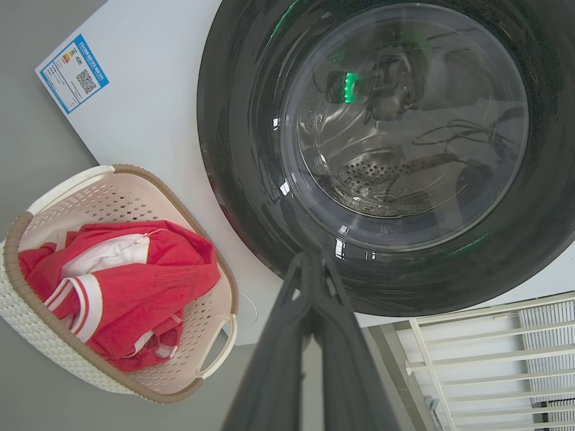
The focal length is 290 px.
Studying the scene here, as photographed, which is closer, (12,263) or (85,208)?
(12,263)

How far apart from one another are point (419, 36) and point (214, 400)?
64.9 cm

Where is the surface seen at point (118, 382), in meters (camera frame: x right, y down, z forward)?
(-0.173, 0.172, 0.317)

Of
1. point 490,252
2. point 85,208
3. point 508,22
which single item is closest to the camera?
point 508,22

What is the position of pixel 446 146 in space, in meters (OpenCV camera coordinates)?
(0.188, -0.082, 0.323)

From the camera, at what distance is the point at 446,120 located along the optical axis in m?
0.31

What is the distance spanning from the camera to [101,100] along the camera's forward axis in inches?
16.56

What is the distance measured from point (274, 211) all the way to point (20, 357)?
332mm

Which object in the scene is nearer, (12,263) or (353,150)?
(12,263)

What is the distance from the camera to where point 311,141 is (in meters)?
0.38

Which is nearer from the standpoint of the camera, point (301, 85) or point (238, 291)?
point (301, 85)

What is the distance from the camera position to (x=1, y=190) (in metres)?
0.38

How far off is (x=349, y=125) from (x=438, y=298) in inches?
9.93

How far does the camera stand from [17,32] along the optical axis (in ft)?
1.43

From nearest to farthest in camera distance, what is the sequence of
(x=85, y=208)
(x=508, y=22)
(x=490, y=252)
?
(x=508, y=22) → (x=490, y=252) → (x=85, y=208)

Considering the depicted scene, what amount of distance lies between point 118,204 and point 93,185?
3.24 inches

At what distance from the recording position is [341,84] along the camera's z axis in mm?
333

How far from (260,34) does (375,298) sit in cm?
34.9

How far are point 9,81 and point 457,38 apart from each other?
1.882ft

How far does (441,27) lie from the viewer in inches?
10.57

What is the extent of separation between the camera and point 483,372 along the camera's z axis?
1284 mm

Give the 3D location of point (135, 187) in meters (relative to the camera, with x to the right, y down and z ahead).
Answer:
(-0.209, -0.039, 0.424)

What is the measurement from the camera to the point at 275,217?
1.265ft
